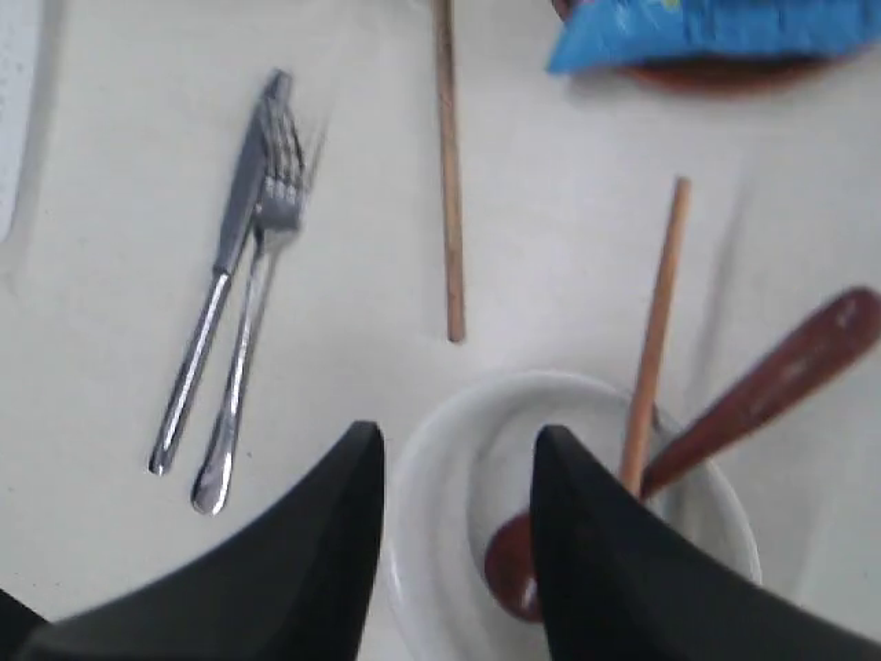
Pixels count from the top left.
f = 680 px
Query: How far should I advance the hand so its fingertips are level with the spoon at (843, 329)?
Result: 5.6 cm more.
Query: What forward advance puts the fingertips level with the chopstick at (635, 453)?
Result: The chopstick at (635, 453) is 7.8 cm ahead.
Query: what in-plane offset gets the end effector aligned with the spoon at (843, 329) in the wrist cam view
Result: Move the gripper 10.0 cm right and 0.7 cm up.
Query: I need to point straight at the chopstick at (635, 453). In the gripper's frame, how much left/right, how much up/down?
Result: Aligning the claw with the chopstick at (635, 453) in the gripper's own frame takes 5.9 cm right and 4.3 cm down.
